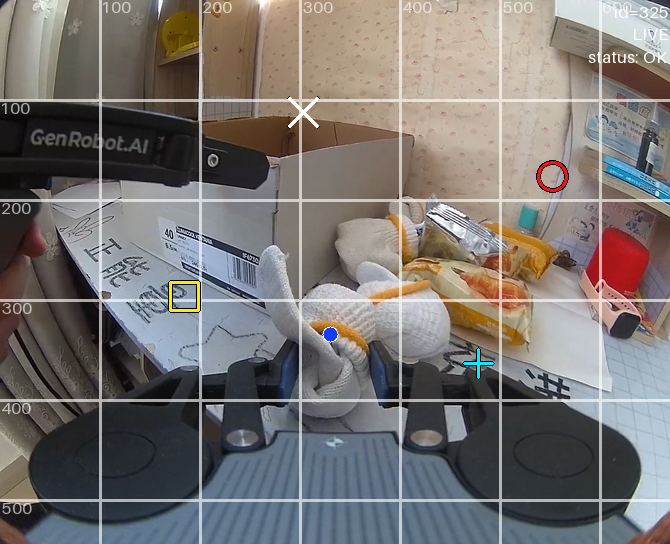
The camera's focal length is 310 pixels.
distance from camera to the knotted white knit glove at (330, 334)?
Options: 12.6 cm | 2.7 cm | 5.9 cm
12.6 cm
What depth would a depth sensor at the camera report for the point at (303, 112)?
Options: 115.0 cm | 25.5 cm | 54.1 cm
54.1 cm
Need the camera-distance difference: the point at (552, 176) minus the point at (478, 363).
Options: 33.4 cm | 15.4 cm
15.4 cm
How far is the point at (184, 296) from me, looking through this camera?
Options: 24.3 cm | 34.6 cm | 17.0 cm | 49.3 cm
24.3 cm
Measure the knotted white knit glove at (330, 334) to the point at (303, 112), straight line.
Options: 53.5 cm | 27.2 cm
53.5 cm
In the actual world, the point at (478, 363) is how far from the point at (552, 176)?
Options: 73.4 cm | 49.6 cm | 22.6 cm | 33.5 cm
33.5 cm
